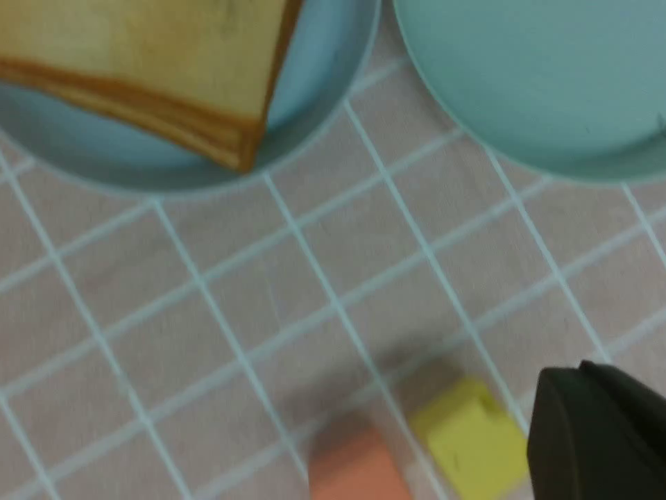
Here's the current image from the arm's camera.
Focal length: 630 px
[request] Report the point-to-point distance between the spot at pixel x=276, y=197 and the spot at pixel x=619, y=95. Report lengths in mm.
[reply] 178 mm
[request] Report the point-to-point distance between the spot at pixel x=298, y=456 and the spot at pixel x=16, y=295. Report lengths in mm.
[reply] 148 mm
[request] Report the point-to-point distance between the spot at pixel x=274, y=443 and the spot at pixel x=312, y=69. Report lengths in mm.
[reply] 175 mm
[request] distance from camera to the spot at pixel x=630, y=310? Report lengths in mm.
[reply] 303 mm
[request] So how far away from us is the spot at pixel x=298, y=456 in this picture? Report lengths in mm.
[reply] 286 mm
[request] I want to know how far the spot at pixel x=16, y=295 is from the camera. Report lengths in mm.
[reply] 286 mm
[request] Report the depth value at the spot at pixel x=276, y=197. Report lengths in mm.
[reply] 297 mm
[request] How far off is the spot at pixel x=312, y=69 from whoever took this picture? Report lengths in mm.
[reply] 297 mm
